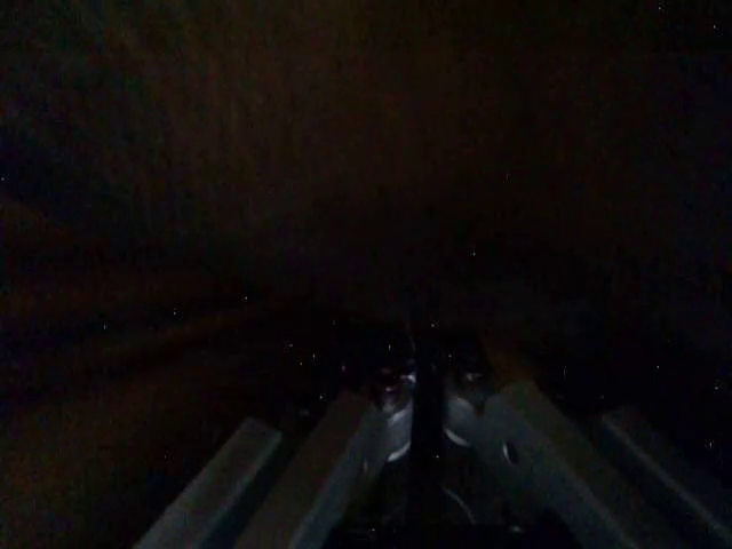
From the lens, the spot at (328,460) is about 6.6 centimeters away.
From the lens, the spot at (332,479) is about 6.4 centimeters away.
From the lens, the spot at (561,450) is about 6.3 centimeters away.
